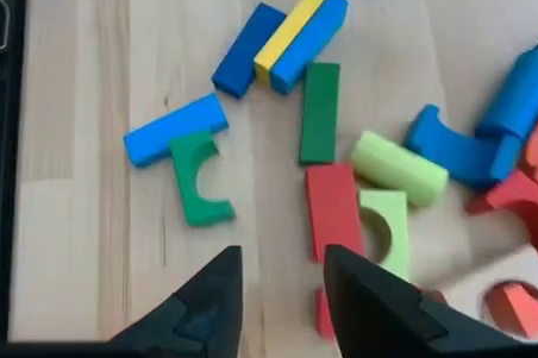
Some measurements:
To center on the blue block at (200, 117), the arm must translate left.
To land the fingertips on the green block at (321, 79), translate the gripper 4.4 cm to the right, 4.1 cm up and 19.1 cm forward.
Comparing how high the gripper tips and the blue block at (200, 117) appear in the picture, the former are lower.
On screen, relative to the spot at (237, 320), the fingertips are higher.
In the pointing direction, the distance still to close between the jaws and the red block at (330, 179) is 13.8 cm.
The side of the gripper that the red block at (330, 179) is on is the right.
